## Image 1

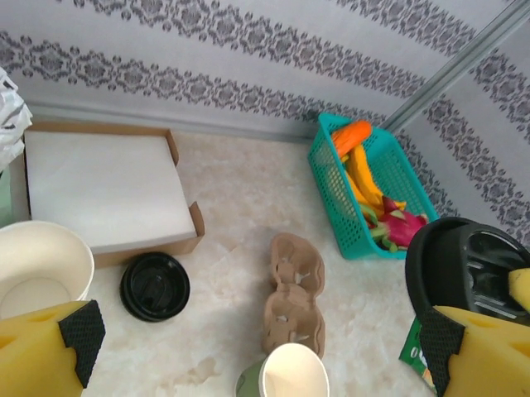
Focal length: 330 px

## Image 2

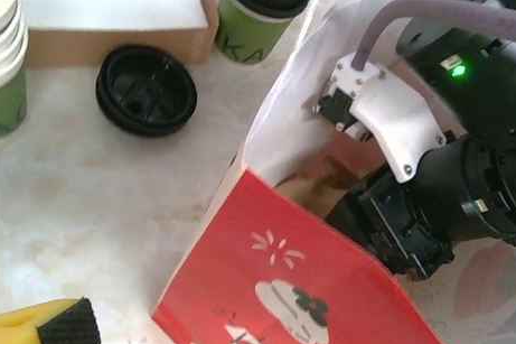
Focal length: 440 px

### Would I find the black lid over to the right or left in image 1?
Left.

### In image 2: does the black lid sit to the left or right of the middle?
Left.

